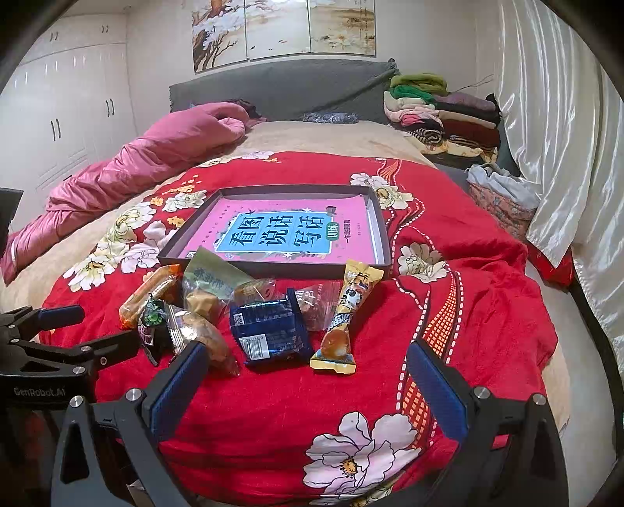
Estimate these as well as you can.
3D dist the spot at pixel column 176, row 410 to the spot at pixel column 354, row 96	222 cm
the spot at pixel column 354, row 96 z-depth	160 cm
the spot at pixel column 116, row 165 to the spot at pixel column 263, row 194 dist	64 cm
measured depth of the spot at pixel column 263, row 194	44 cm
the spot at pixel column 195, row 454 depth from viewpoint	14 cm
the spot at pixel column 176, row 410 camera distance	7 cm
